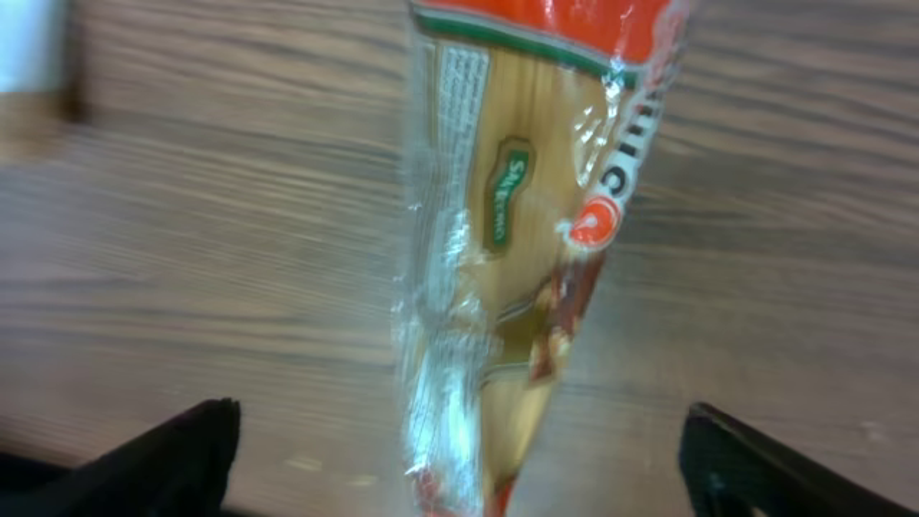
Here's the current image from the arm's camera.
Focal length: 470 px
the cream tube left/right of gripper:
left
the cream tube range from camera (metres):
0.202
